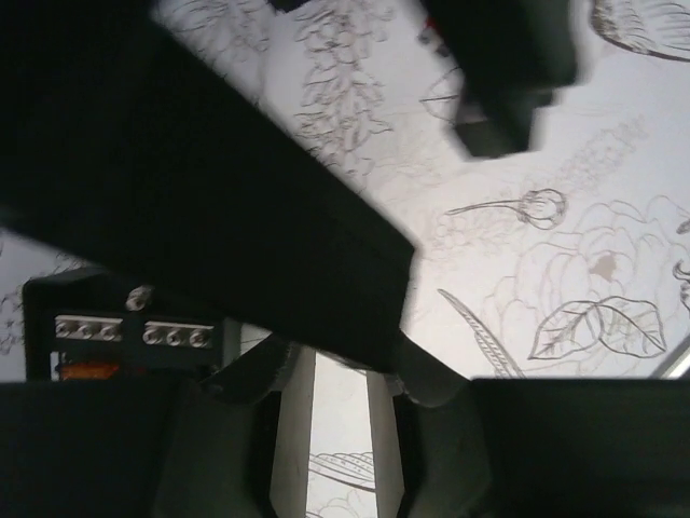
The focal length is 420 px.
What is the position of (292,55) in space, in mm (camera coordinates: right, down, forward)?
(-24, -92, 189)

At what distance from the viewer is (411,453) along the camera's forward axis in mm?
61

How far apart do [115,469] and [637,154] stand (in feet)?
0.757

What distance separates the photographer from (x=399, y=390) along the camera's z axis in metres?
0.075

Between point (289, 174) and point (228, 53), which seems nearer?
point (289, 174)

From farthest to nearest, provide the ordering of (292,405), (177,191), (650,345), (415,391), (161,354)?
(650,345) > (161,354) > (292,405) > (415,391) > (177,191)

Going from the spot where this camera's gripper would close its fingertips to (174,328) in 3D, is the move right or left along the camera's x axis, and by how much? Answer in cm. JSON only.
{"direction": "left", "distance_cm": 6.9}

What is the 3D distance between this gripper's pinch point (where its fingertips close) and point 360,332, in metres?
0.093

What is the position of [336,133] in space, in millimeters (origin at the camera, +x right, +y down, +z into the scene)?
(-4, -58, 194)

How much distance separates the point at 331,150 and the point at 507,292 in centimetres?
10.8

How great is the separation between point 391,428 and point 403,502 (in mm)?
13

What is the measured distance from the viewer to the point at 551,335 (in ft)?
0.676

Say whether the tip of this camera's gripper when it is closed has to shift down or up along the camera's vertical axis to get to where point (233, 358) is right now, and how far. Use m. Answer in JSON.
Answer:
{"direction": "down", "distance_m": 0.028}

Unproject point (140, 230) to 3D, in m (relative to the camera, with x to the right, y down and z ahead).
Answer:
(-0.016, -0.002, 0.033)

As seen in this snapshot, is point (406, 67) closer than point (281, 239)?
No

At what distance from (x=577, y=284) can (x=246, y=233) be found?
20.1cm

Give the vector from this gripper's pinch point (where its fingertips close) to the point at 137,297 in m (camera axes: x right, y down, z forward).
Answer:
(-0.085, -0.002, 0.034)

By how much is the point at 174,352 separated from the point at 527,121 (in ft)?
0.567

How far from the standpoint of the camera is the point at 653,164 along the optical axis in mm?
193

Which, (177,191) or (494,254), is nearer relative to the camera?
(177,191)

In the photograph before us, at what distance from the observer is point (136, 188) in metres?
0.033

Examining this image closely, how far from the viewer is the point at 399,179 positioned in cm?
19.6

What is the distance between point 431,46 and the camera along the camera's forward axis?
187mm

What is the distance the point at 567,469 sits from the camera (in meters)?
0.030

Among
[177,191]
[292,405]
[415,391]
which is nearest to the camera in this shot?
[177,191]

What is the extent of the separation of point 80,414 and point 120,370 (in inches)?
6.93

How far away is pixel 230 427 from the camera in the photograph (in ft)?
0.155
